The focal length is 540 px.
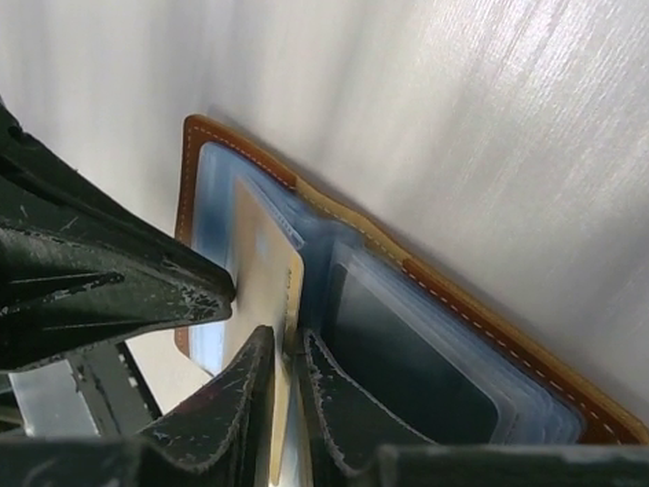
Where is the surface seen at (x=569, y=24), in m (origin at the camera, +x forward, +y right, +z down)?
(0.090, 0.040, -0.036)

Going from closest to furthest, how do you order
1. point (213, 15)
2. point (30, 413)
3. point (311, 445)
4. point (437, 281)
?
point (311, 445), point (437, 281), point (213, 15), point (30, 413)

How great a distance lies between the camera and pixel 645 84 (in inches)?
3.28

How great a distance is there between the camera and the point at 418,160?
4.72 inches

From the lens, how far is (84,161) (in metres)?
0.319

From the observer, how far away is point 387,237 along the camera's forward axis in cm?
12.9

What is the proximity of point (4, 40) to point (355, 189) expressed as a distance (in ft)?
1.395

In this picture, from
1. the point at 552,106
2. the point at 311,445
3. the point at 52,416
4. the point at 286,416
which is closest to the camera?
the point at 311,445

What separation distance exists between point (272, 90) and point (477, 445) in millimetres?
108

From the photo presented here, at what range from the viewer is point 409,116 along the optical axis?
0.393 feet

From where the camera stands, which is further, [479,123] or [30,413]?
[30,413]

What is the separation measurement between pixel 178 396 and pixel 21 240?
0.468 ft

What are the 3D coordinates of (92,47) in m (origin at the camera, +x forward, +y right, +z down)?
(0.270, -0.118, -0.099)

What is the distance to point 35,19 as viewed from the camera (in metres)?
0.346

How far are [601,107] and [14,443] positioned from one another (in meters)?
0.092

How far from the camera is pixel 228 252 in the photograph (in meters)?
0.179

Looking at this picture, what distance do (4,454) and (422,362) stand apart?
98mm

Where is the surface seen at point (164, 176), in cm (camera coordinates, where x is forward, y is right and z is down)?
(22.9, -6.9, -2.8)

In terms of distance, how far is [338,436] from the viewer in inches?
2.96

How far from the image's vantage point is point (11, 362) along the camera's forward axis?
16.8 centimetres

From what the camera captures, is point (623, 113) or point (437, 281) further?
point (437, 281)

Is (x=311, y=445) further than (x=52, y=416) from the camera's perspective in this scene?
No

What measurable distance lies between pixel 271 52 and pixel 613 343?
0.372ft
